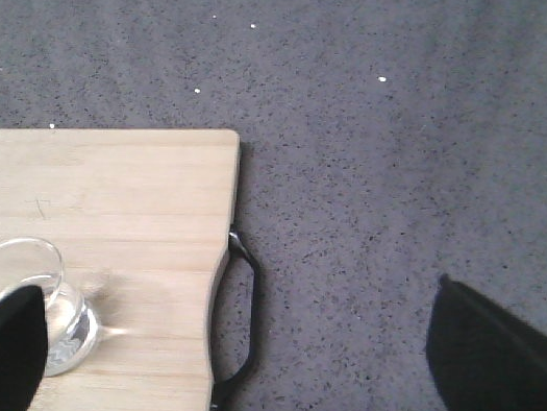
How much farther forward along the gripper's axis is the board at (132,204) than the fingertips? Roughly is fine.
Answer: 21 centimetres
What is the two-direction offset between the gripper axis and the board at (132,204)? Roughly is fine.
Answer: Left by 7 centimetres, down by 6 centimetres
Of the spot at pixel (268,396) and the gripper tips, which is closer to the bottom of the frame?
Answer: The spot at pixel (268,396)
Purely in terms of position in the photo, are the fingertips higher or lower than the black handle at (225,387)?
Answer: Higher
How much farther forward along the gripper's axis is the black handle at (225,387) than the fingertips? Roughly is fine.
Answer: 11 centimetres
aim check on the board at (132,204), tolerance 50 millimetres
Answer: No
